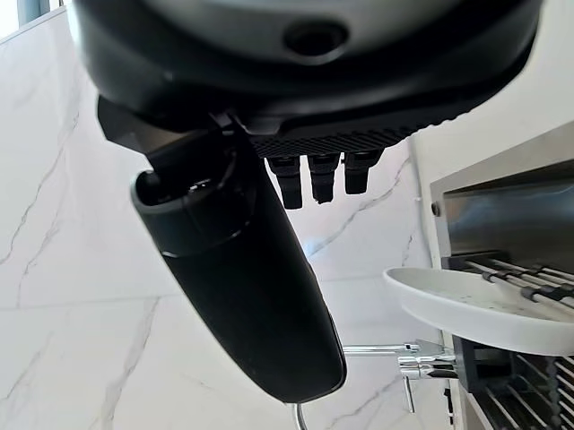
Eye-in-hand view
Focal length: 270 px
Q1. How far away from the viewer does point x=61, y=98 sit? Use centimeters. A rough figure will do.
A1. about 71 cm

Q2. Estimate the distance that separates point x=217, y=394 and point x=61, y=98. Use centimeters. A rough figure will do.
A2. about 86 cm

Q3. Is point x=217, y=372 more than 80 cm from where the picture was taken? Reply YES or NO.
A3. NO

